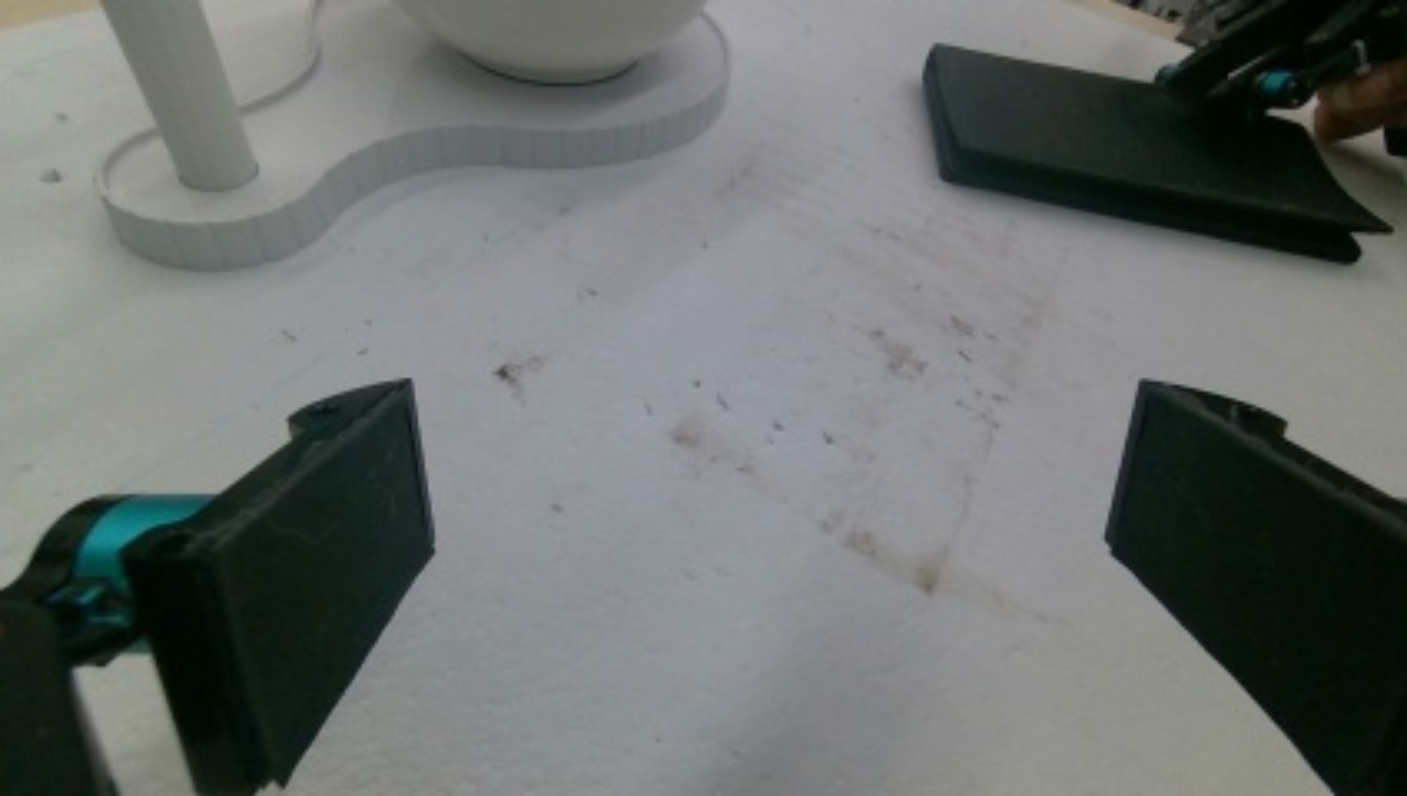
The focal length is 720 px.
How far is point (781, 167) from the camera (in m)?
0.284
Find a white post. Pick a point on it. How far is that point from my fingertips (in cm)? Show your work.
Where the fingertips would meet: at (765, 445), depth ≈ 11.4 cm
White post: at (177, 87), depth ≈ 18.4 cm
Forward = object depth - fingertip depth = 18.4 - 11.4 = 7.0 cm
Right of the fingertips ≈ -14.5 cm
Down from the fingertips ≈ -8.7 cm
Straight-line distance = √(forward² + right² + down²) = √(7.0² + (-14.5)² + (-8.7)²) = 18.3 cm
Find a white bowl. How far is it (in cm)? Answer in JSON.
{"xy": [539, 41], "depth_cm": 23.7}
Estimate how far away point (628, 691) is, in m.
0.144
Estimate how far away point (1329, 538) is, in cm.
6.7
